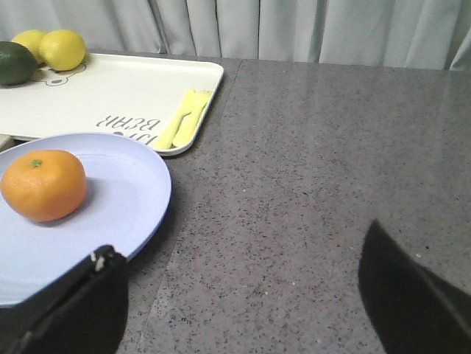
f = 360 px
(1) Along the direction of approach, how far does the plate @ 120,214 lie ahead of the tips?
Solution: 9.3 in
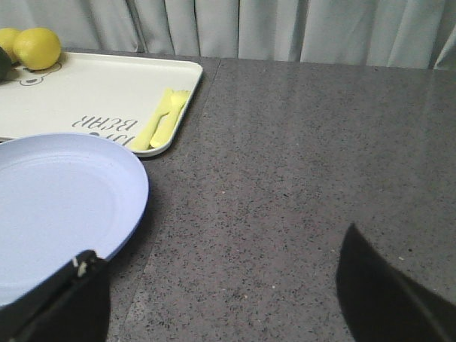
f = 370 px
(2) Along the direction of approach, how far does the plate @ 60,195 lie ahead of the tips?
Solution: 10.5 in
